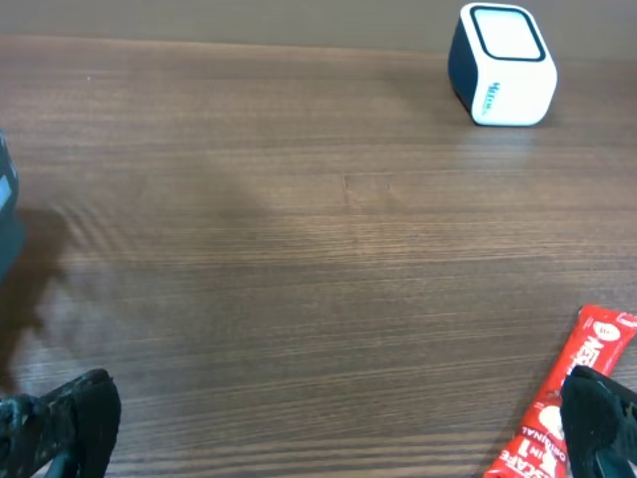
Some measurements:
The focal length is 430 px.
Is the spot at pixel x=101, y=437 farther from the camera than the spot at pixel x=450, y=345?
no

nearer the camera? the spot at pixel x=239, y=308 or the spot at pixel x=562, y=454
I'd say the spot at pixel x=562, y=454.

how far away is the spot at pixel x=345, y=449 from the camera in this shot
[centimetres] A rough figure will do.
The spot at pixel x=345, y=449 sits about 22 cm away.

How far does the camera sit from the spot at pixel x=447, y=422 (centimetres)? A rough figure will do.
I'd estimate 23 cm.

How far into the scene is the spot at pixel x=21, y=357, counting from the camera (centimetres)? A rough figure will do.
Somewhere near 24 cm.

